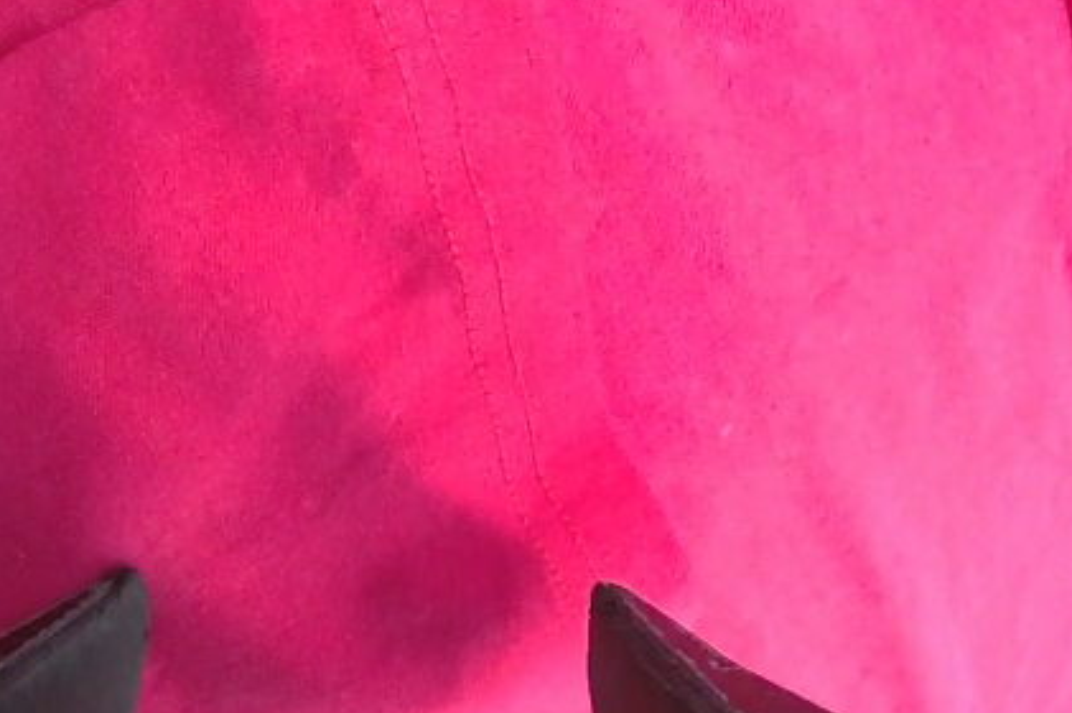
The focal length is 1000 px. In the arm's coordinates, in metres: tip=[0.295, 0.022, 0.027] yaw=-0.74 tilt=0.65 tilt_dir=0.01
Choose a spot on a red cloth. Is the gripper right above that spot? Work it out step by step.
Red cloth: at (378, 258)
Going straight down, the gripper lands at: (321, 560)
Error right in the picture ≈ 0.011 m
Error up in the picture ≈ 0.047 m
Picture right, in the arm's axes = (cos(yaw), sin(yaw)) = (cos(-0.74), sin(-0.74)) = (0.738, -0.674)
Picture up, in the arm's axes = (-sin(yaw), cos(yaw)) = (0.674, 0.738)
Move = error right × picture right + error up × picture up = 0.011 × (0.738, -0.674) + 0.047 × (0.674, 0.738) = (0.040, 0.027) m
New position = tip + move = (0.295, 0.022) + (0.040, 0.027) = (0.335, 0.049) m
Length of the move = √(0.040² + 0.027²) = 0.048 m
Lined up (within 0.02 m)? 0.048 ≥ 0.02, so no
